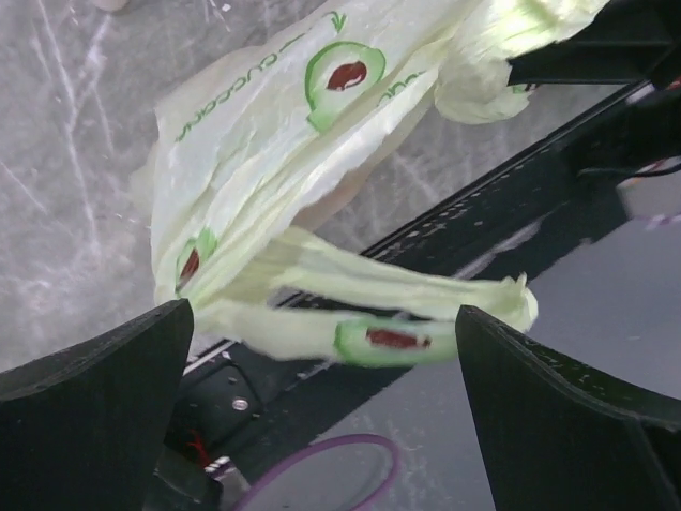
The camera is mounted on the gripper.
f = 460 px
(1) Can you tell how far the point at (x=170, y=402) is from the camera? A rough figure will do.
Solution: About 5 in.
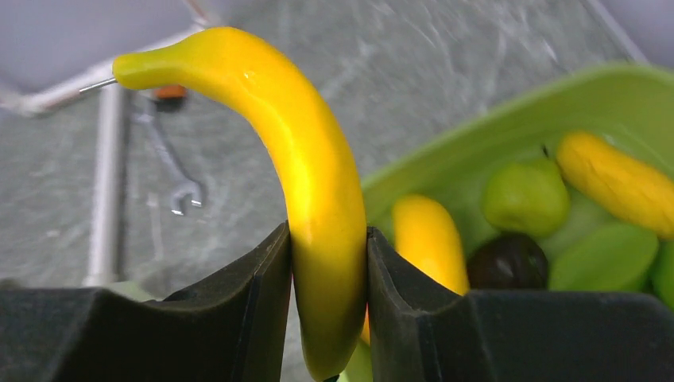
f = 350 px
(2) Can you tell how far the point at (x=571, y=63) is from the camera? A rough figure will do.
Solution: About 15 in.
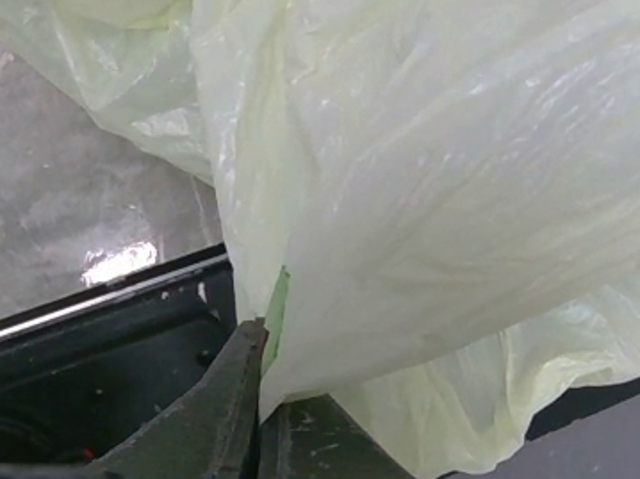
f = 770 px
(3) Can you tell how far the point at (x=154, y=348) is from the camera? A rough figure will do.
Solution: About 11 in.
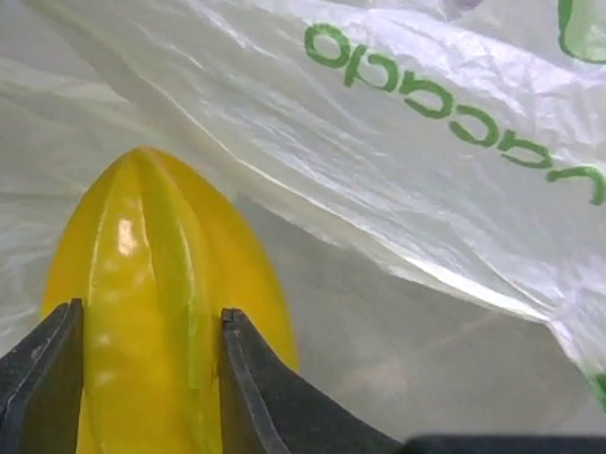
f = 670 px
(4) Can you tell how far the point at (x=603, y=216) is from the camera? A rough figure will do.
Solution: About 6 in.
